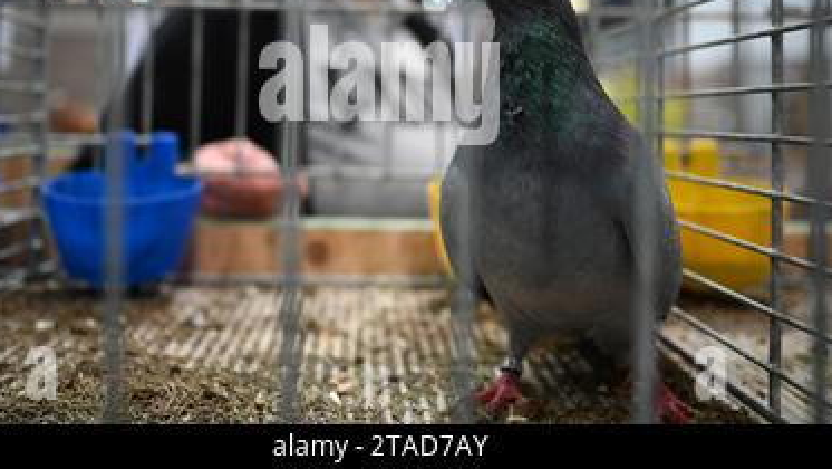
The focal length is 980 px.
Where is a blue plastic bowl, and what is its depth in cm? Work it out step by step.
Location: (141, 215)
Opposite edges: (59, 249), (197, 179)
Span in the image = √((197 − 59)² + (249 − 179)²) = 155 px
Real span ≈ 12.0 cm
Distance from the camera = focal length × real span / span in the image = 980 × 12.0 / 155 = 75.9 cm
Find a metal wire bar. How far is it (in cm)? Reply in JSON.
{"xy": [777, 108], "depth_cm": 54.5}
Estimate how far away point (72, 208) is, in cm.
72.9
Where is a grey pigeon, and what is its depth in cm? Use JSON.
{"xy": [554, 184], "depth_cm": 54.1}
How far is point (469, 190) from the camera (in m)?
0.544
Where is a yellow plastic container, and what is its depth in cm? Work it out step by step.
Location: (690, 211)
Opposite edges: (431, 202), (770, 224)
Span in the image = √((770 − 431)² + (224 − 202)²) = 340 px
Real span ≈ 22.3 cm
Distance from the camera = focal length × real span / span in the image = 980 × 22.3 / 340 = 64.3 cm
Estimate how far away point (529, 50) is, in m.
0.556
